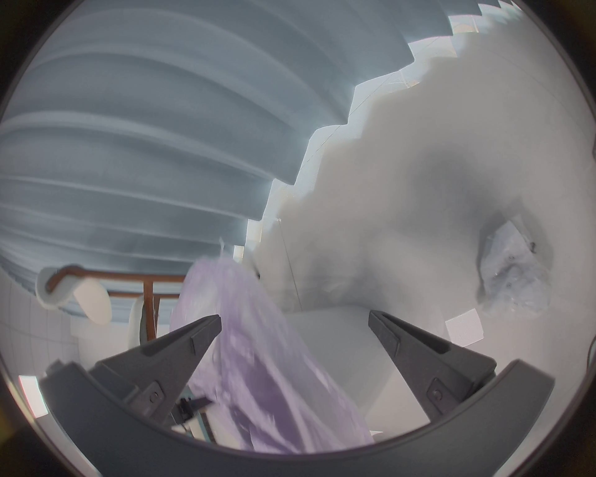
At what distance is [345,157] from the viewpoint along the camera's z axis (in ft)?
1.16

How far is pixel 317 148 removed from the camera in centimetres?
42.9

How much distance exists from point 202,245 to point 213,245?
0.05 m

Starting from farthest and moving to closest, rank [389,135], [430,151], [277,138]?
[277,138] → [389,135] → [430,151]

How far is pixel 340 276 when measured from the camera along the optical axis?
0.33 metres

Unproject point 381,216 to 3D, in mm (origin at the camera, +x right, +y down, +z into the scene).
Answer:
(156, -42, 279)

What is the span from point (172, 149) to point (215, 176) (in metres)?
0.14

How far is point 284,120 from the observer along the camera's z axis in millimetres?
351

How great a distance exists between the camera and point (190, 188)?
1.275 ft

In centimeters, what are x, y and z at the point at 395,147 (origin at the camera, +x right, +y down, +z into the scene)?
(19.5, -18.2, 26.5)

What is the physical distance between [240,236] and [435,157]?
645 millimetres

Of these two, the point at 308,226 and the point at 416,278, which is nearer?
the point at 416,278

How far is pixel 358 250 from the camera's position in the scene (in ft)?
1.00

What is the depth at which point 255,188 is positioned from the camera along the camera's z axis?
49.9cm

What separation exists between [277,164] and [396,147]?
0.927 feet

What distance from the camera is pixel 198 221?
0.51m

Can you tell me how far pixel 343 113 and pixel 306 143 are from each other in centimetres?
13.8

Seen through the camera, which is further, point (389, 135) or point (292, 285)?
point (292, 285)

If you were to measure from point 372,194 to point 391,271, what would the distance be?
149 millimetres

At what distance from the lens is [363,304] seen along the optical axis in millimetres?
285

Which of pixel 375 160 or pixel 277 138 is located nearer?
pixel 375 160

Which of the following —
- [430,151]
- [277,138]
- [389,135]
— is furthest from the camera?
[277,138]

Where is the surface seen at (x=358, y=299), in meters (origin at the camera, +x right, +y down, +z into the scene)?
(0.119, 0.118, 0.293)
